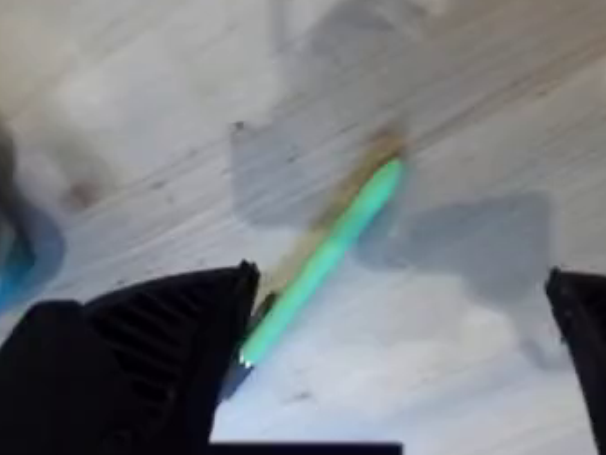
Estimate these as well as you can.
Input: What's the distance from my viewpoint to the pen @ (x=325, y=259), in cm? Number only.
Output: 27.2
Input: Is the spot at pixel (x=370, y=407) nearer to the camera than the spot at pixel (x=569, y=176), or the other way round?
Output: spot at pixel (x=569, y=176)
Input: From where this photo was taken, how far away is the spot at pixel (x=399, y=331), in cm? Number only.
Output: 28.7
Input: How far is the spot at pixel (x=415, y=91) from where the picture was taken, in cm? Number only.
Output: 24.0
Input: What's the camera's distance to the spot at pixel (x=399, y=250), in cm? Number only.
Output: 27.0
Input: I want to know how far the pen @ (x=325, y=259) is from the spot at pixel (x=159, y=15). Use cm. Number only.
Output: 11.3
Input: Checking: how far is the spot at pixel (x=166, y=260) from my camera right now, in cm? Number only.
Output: 29.9
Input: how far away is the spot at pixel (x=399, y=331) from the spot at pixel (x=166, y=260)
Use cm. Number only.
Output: 10.6
